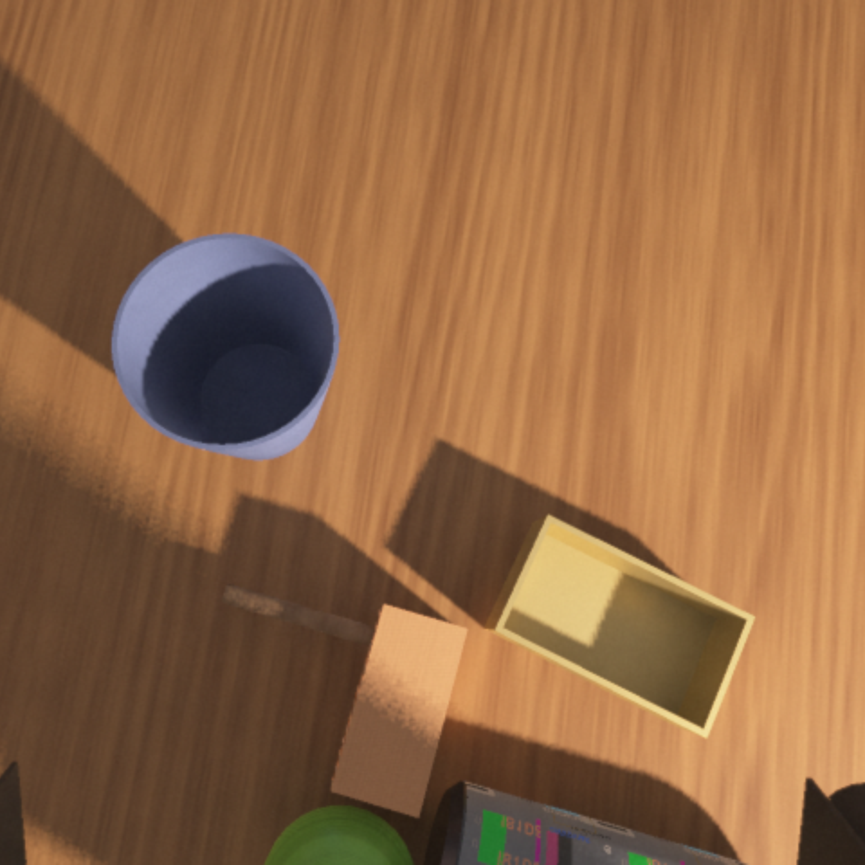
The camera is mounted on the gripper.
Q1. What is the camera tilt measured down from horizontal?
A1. 77°

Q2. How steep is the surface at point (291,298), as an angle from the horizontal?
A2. 82°

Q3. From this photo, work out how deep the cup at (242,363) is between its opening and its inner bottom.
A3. 82 millimetres

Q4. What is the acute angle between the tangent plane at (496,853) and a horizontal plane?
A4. 26°

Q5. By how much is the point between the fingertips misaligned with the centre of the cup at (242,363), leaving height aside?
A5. 124 millimetres

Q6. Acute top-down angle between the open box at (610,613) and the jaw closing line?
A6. 26°

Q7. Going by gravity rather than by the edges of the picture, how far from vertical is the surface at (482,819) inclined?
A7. 42°

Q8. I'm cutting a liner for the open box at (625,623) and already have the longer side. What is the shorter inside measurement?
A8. 44 millimetres

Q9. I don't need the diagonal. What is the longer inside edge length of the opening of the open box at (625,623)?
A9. 81 millimetres

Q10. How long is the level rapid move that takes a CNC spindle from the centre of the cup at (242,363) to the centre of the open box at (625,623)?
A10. 171 millimetres

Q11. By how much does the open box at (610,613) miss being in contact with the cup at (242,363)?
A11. 96 millimetres

